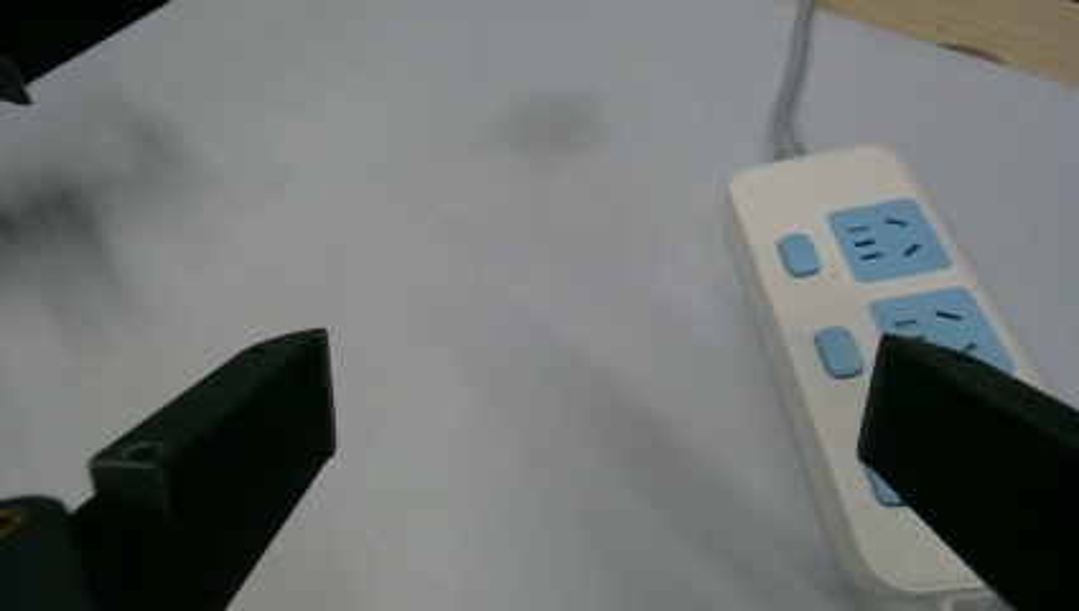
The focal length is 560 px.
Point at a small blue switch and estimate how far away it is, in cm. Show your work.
Location: (838, 347)
Edges: (829, 327), (849, 376)
Apparent size = sqrt((849 - 829)**2 + (376 - 327)**2) = 53 px
Actual size ~ 1.8 cm
Depth = focal length * actual size / apparent size = 560 * 1.8 / 53 = 19.0 cm
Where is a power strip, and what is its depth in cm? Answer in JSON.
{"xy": [856, 273], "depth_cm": 20.3}
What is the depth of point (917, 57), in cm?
28.3
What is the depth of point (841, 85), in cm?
28.6
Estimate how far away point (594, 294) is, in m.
0.254
